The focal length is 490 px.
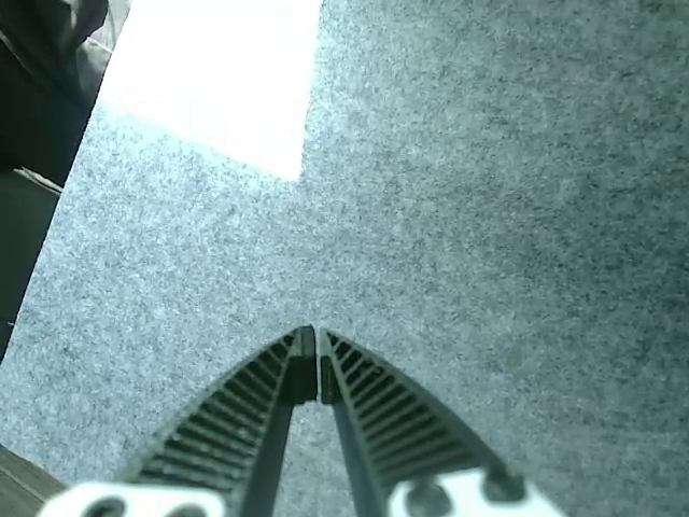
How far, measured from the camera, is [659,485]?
22.6cm

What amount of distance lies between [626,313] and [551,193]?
66 mm

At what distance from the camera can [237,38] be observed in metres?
0.275

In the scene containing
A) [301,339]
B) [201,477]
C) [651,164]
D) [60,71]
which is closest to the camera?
[201,477]

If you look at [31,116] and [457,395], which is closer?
[457,395]

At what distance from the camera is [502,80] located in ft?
0.797

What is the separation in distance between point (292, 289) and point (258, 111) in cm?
10.0

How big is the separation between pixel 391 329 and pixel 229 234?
0.103 meters

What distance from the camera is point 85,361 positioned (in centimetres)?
29.0

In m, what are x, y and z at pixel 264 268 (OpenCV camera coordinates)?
(-0.039, 0.008, 0.270)

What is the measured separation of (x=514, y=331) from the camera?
0.793 ft

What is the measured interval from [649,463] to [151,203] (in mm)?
289

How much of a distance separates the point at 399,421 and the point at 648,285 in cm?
19.2

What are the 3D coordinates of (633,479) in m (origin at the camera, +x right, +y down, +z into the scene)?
(0.139, 0.105, 0.228)

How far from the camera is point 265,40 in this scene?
0.889ft

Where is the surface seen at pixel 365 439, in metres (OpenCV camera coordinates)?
(0.006, 0.034, 0.090)

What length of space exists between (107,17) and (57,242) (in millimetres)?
152

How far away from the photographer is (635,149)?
0.231 m

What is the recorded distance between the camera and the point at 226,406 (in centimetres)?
9.9

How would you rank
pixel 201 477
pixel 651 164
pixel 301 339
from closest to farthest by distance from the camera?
pixel 201 477 → pixel 301 339 → pixel 651 164

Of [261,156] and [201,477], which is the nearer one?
[201,477]

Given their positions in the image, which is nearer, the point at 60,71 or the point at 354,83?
the point at 354,83

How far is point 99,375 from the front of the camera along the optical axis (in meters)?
0.288
